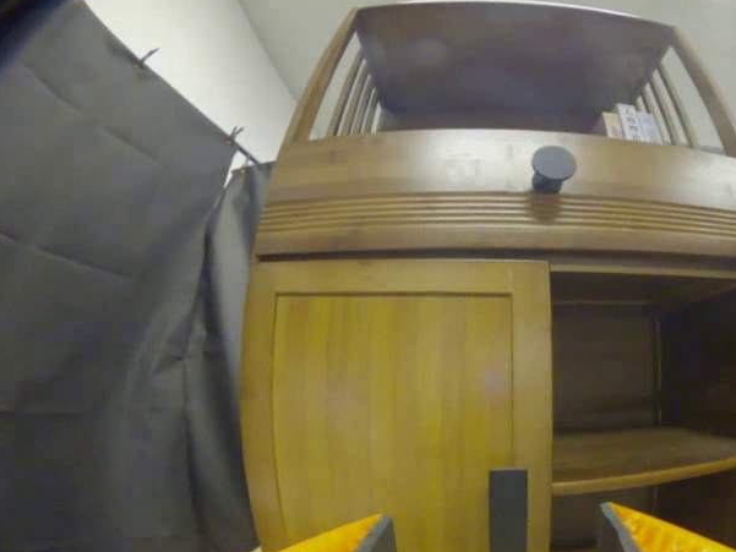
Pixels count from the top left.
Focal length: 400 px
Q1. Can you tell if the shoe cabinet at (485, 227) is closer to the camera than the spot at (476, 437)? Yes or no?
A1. no

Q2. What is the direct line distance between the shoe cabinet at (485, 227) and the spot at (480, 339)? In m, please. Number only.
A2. 0.128

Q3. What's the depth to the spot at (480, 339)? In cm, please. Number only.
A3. 34.7

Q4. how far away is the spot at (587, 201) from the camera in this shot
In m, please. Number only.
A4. 0.358

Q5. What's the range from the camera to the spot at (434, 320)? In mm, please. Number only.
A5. 364

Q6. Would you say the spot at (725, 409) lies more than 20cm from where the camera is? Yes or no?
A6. yes

